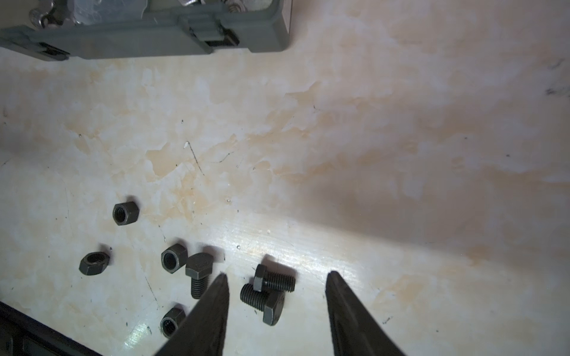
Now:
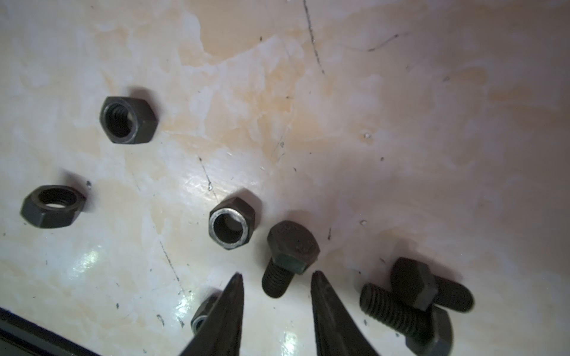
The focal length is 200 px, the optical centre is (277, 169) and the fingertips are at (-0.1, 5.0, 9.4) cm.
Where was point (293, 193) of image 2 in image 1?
[202, 236]
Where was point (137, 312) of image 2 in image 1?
[137, 326]
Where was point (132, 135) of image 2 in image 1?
[125, 220]
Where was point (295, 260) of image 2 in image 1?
[193, 271]
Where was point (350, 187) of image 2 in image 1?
[227, 228]
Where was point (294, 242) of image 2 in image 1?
[196, 262]
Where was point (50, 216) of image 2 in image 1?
[91, 268]
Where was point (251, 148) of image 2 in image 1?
[180, 216]
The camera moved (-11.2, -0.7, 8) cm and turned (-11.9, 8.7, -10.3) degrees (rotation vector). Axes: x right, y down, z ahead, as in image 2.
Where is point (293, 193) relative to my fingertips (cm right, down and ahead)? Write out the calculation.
Match in image 1: (202, 236)
Lens distortion: small
Without the rotation = (202, 236) rotated by (11.9, -8.7, 10.3) degrees = (161, 178)
Disparity in x = 161 - 293 = -132 px
Pixels from centre = 161 - 277 = -116 px
Depth = (focal length * move right - pixels from centre * move ahead) / disparity = (200 * (-11.2) - (-116) * 8) / (-132) = (-2240 - (-928)) / (-132) = -1312 / (-132) = 9.9 cm
Right of the camera = (x - centre x) * depth / focal length = (293 - 277) * 9.9 / 200 = 0.8 cm
Down from the camera = (y - centre y) * depth / focal length = (193 - 169) * 9.9 / 200 = 1.2 cm
Offset = (right, down, depth) - fingertips = (0.8, 1.2, 9.9) - (-0.1, 5.0, 9.4) = (0.9, -3.8, 0.5) cm
If I closed now, would that point be between the fingertips? no
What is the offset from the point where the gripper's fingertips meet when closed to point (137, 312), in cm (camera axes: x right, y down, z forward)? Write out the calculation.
Match in image 1: (137, 326)
Lens distortion: small, but non-square pixels can throw off triangulation
Depth ~ 13.0 cm
Right of the camera ~ -9.1 cm
Down from the camera ~ 8.7 cm
Offset = (right, down, depth) - fingertips = (-9.1, 8.7, 13.0) - (-0.1, 5.0, 9.4) = (-9.0, 3.7, 3.6) cm
If I closed now, would that point be between the fingertips? no
